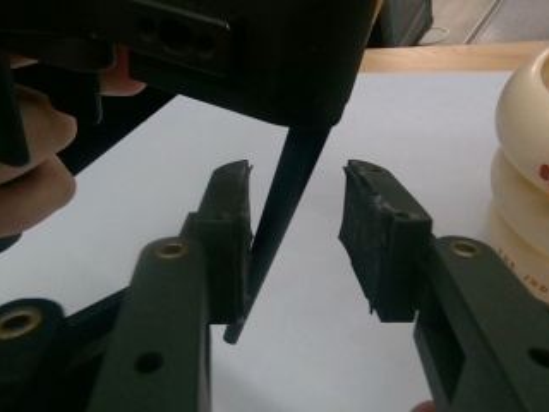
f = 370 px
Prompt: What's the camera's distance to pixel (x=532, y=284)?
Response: 16.3 cm.

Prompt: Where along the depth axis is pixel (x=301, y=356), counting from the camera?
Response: 19.9 cm.

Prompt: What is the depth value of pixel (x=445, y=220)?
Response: 23.1 cm.

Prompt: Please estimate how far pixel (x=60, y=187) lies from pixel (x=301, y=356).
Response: 14.3 cm.

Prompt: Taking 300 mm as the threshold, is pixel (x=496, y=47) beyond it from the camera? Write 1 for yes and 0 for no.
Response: 1

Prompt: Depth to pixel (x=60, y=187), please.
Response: 12.8 cm.

